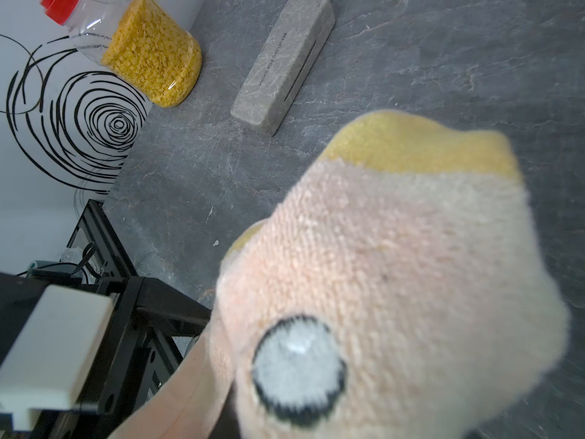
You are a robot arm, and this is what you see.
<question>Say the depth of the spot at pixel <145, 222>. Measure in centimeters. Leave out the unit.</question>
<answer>42.3</answer>
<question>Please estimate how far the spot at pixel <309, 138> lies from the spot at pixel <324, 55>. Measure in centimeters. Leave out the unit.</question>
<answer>10.5</answer>
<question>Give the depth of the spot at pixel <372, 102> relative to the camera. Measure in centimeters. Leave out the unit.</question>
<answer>26.2</answer>
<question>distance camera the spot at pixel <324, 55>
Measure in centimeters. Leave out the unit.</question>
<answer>30.8</answer>
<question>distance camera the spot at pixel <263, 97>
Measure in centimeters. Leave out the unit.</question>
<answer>29.5</answer>
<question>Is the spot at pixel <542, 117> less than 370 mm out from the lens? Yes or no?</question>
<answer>Yes.</answer>
